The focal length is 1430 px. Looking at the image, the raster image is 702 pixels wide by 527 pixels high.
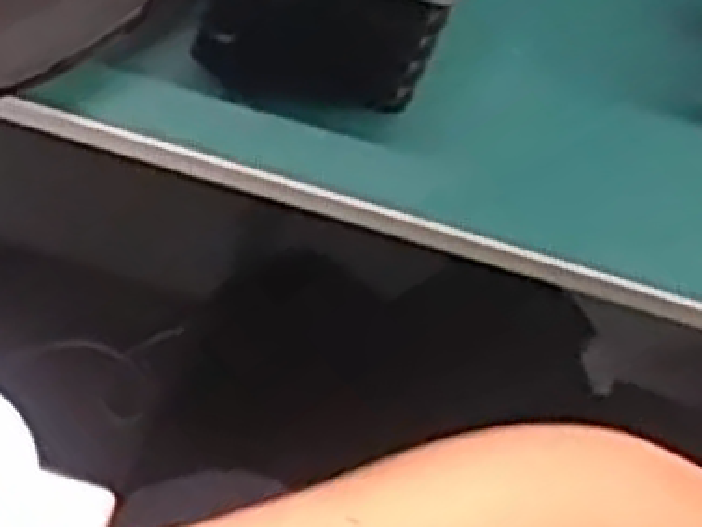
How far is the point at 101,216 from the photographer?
119.8cm

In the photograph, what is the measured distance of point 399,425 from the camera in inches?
38.36

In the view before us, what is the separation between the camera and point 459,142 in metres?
0.64

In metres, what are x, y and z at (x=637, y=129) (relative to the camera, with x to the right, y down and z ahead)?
(0.122, -0.058, 0.668)

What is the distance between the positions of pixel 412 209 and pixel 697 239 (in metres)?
0.12

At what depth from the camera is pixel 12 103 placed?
1.980 ft

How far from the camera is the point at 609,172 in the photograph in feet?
2.13

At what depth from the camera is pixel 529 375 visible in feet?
2.94

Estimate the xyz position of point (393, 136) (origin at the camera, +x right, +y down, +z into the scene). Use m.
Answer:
(0.017, -0.055, 0.643)

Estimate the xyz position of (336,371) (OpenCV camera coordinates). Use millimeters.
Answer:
(-11, 72, 972)

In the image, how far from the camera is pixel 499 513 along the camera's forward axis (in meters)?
0.41

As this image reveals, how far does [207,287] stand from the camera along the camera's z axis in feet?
3.97

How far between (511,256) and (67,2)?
0.715 ft

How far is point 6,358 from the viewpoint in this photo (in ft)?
4.50
